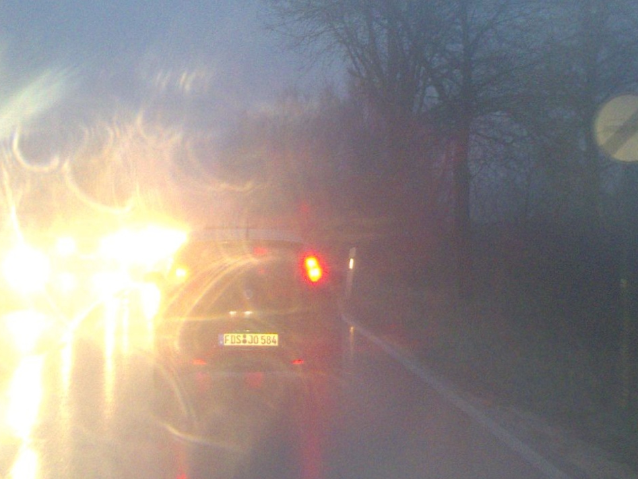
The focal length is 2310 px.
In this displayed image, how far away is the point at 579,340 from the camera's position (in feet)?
63.0

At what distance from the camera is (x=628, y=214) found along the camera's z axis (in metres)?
19.1

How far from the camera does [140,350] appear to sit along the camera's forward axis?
63.0 ft

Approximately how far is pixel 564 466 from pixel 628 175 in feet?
16.2

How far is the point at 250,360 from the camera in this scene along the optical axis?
19.2 metres

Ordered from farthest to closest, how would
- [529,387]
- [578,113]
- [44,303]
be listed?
1. [44,303]
2. [529,387]
3. [578,113]

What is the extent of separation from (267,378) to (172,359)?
0.81 m

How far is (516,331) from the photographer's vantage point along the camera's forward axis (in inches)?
762

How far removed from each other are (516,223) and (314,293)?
1.78 metres

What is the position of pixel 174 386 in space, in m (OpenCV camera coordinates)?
(-1.20, 1.22, 19.17)

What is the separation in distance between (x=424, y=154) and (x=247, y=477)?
44.6 meters

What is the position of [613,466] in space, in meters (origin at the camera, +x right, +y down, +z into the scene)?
(1.86, 1.43, 14.69)

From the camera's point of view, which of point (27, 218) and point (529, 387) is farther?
point (27, 218)

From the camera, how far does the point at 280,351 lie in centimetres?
1925

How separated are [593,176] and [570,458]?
448cm

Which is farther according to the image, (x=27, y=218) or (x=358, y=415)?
(x=27, y=218)

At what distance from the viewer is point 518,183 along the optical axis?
63.3 ft

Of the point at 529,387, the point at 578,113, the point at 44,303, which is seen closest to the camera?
the point at 578,113

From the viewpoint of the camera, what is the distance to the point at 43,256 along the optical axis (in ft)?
136

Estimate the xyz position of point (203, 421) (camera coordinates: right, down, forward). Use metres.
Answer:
(-0.97, 1.52, 19.30)

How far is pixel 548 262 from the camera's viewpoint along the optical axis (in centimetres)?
1921

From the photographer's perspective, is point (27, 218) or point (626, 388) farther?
point (27, 218)

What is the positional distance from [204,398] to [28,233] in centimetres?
2259
